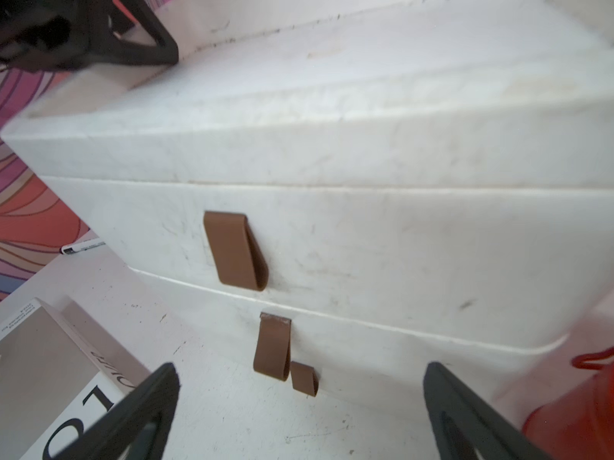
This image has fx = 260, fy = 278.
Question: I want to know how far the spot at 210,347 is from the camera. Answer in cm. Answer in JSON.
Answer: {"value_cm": 29.7}

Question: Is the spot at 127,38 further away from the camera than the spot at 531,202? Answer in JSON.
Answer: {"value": true}

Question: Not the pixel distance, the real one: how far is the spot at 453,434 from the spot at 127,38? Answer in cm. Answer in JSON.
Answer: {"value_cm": 28.4}

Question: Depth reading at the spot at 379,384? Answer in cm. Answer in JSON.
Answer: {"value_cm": 18.1}

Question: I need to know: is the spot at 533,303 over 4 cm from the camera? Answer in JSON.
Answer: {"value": true}

